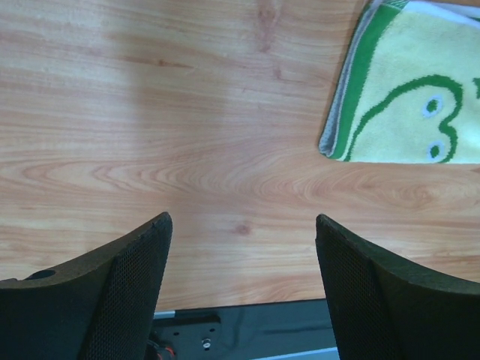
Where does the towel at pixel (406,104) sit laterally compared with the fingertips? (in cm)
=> Estimate: 12.7 centimeters to the right.
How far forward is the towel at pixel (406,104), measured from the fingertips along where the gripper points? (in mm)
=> Roughly 114 millimeters.
